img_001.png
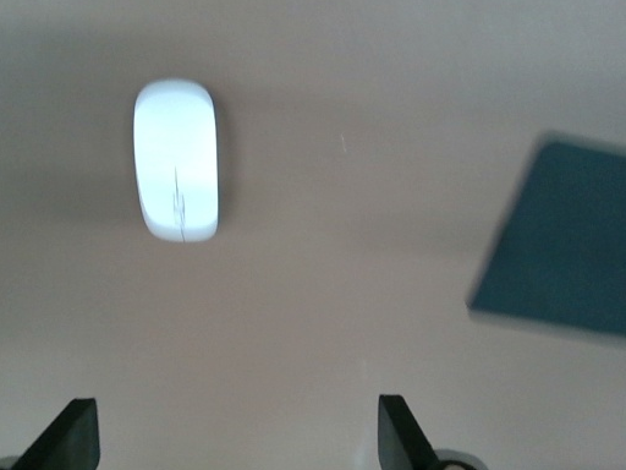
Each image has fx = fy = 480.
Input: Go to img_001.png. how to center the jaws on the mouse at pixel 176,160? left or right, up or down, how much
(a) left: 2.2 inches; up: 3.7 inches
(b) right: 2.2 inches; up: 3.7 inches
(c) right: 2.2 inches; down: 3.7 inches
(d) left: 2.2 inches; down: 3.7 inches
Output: a
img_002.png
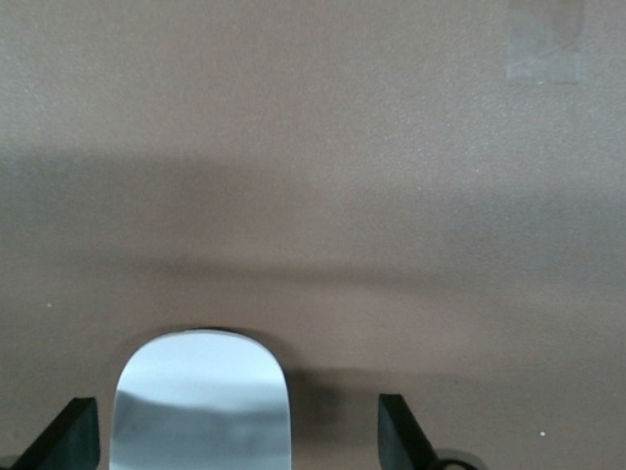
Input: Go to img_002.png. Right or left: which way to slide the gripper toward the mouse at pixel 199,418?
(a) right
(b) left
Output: b
